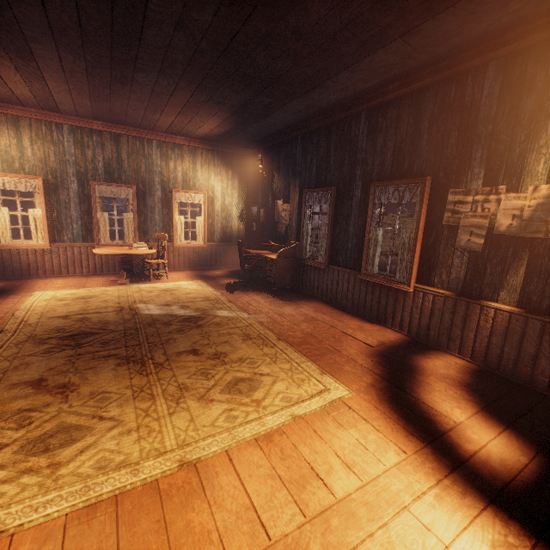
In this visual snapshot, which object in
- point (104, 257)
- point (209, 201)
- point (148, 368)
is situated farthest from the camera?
point (209, 201)

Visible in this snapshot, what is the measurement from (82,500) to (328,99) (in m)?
6.08

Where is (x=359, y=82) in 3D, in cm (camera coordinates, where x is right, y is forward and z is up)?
(134, 436, 306)

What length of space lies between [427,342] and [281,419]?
2876 millimetres

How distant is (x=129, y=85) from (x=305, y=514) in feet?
21.1

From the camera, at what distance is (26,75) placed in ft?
15.4

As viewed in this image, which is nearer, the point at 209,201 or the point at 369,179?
the point at 369,179

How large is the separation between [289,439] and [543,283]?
3.22 m

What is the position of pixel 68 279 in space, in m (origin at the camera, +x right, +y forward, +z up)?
(-5.21, 6.93, -0.12)

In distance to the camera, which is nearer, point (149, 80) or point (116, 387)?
point (116, 387)

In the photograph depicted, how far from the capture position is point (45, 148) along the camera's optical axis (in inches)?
260

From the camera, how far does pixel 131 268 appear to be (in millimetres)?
7039

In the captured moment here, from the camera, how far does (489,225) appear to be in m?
3.44

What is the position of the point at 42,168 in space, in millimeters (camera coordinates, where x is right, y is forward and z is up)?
(-5610, 6637, 2561)

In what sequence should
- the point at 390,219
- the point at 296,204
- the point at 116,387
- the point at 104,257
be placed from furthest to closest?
the point at 390,219
the point at 104,257
the point at 296,204
the point at 116,387

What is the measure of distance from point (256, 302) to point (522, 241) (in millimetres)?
4341

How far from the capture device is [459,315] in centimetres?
377

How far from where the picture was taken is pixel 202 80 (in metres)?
4.57

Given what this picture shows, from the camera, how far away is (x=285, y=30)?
3.26 metres

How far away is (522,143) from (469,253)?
4.39ft

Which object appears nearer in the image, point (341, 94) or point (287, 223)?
point (341, 94)

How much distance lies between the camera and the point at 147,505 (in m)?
1.69

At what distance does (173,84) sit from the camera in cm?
477
